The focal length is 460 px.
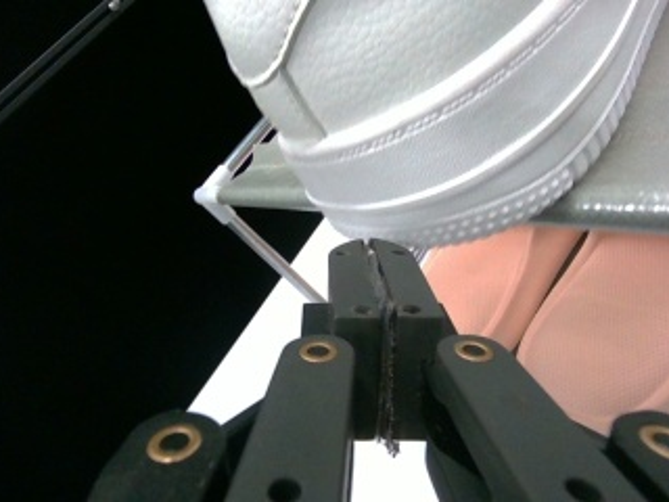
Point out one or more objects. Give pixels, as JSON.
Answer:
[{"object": "white sneaker", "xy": [440, 103]}]

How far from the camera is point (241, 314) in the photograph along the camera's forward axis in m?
1.258

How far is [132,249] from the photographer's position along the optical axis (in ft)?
3.480

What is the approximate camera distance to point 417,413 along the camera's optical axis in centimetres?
8.1

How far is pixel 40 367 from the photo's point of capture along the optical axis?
988 millimetres

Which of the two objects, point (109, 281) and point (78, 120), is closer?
point (78, 120)

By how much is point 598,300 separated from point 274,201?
184mm

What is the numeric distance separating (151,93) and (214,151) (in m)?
0.193

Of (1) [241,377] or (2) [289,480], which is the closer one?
(2) [289,480]

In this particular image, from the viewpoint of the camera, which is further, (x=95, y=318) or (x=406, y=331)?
(x=95, y=318)

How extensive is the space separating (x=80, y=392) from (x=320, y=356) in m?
1.178

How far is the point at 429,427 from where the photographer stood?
0.077 meters

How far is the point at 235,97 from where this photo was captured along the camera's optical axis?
3.729 ft

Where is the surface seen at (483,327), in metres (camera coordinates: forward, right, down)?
(0.286, 0.093, 0.048)

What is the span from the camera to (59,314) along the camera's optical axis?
0.993m

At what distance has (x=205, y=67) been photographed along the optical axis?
1081mm

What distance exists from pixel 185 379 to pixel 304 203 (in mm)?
1128

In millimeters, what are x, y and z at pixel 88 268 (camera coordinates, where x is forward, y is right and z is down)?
(1012, -555, 40)
